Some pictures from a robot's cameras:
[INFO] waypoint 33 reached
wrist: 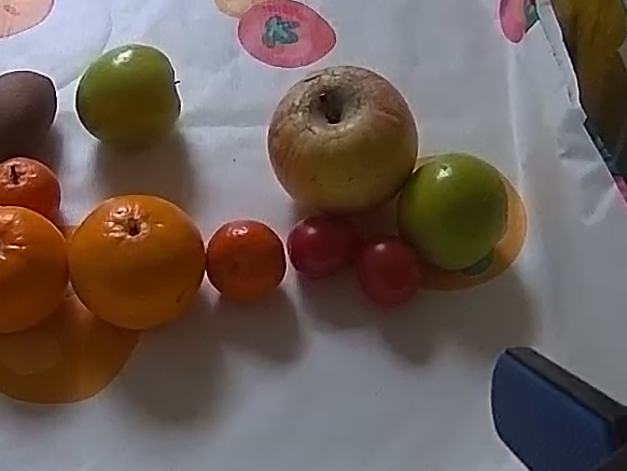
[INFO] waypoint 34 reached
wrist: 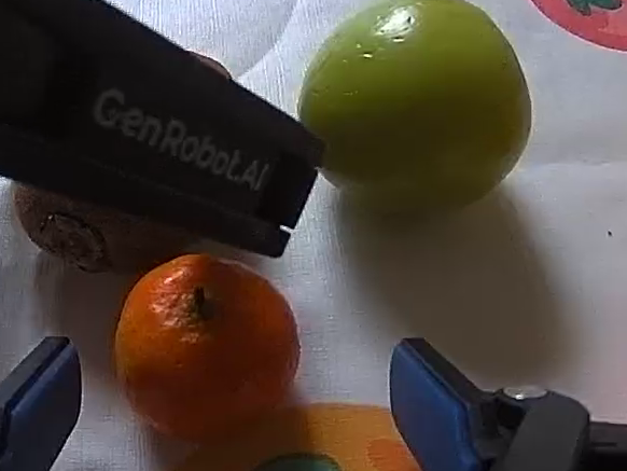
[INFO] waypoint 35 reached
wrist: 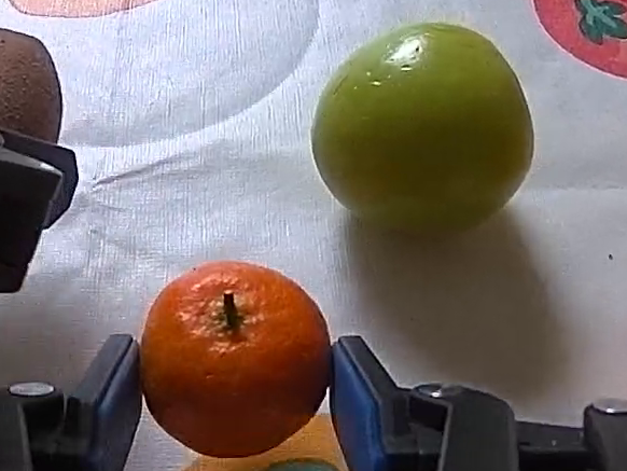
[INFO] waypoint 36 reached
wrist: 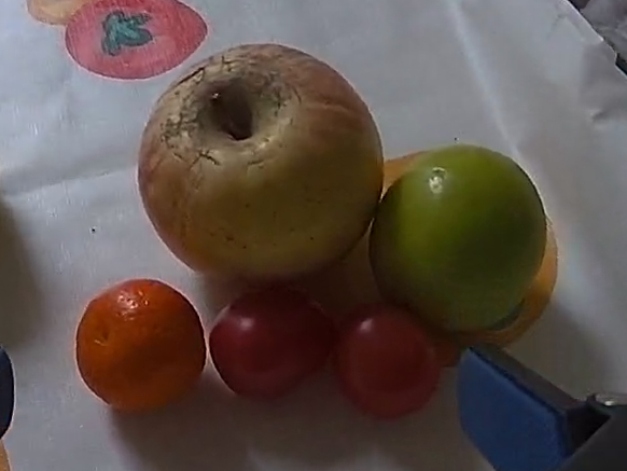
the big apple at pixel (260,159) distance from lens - 21.3 cm
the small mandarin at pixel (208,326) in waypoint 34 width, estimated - 3.8 cm
